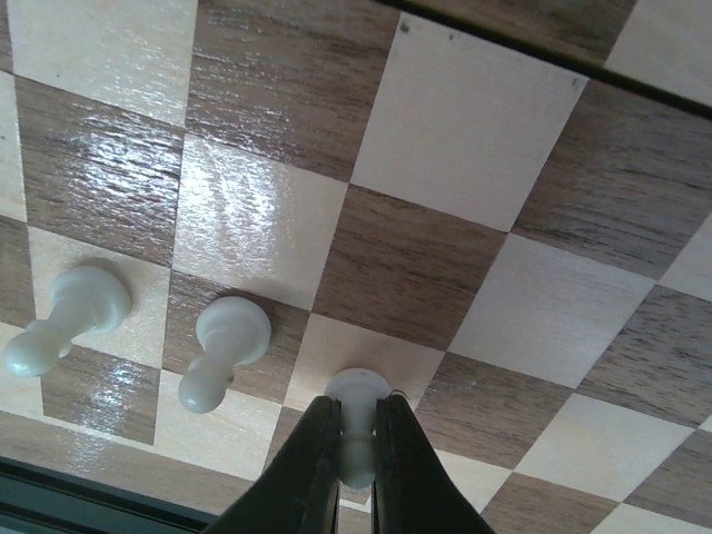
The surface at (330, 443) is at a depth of 7.2 cm.
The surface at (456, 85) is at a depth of 6.9 cm.
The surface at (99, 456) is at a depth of 12.5 cm.
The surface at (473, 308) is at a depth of 8.9 cm.
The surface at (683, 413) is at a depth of 9.7 cm.
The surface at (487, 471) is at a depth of 11.2 cm.
